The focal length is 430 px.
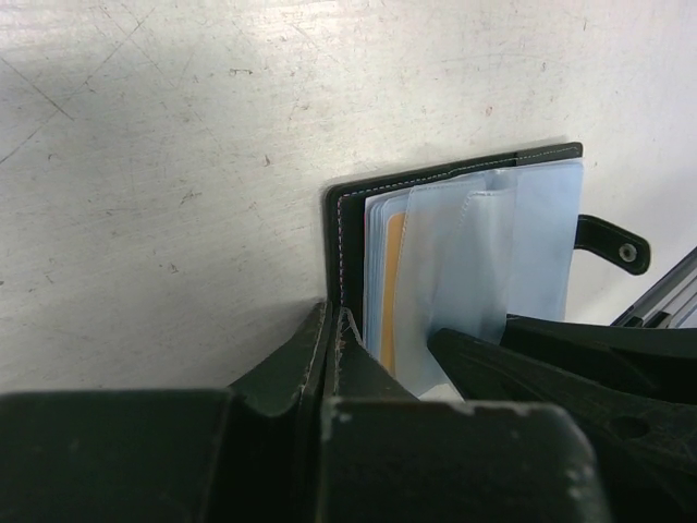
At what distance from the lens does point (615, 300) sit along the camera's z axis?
340 millimetres

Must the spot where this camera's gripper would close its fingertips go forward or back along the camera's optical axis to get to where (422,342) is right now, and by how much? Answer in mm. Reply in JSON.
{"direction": "forward", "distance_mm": 32}

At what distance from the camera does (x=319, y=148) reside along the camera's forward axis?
134mm

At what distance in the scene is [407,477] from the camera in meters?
0.03

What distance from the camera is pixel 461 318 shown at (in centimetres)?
18.1

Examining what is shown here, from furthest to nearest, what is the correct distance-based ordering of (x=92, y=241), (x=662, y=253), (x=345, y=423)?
(x=662, y=253)
(x=92, y=241)
(x=345, y=423)

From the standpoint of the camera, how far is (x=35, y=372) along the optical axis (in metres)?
0.10

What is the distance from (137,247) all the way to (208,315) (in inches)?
1.13

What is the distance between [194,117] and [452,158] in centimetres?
10.4

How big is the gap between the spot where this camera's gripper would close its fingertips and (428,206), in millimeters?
54

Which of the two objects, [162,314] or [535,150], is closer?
[162,314]

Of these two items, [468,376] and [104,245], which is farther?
[468,376]

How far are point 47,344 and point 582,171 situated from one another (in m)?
0.23

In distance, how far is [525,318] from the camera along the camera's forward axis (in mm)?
171

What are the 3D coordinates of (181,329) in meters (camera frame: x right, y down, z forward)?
(-0.047, 0.018, 0.121)

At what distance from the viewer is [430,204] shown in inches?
6.29

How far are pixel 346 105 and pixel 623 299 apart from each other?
0.32 metres

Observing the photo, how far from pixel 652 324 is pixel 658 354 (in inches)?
14.00

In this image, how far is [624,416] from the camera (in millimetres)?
114

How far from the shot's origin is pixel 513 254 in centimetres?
19.9

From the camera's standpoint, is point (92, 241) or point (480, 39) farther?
point (480, 39)

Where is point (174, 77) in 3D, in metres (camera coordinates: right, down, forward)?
(-0.041, -0.046, 0.103)

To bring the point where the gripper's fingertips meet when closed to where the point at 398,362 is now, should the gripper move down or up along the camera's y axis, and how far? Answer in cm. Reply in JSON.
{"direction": "down", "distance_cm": 2.2}

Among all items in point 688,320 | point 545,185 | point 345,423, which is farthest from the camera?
point 688,320

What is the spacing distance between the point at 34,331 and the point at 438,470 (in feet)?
0.34

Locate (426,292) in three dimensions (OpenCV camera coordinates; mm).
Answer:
(32, 10, 173)

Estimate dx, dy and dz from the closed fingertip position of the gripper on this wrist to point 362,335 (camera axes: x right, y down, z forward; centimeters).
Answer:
(1.1, 0.9, 1.2)
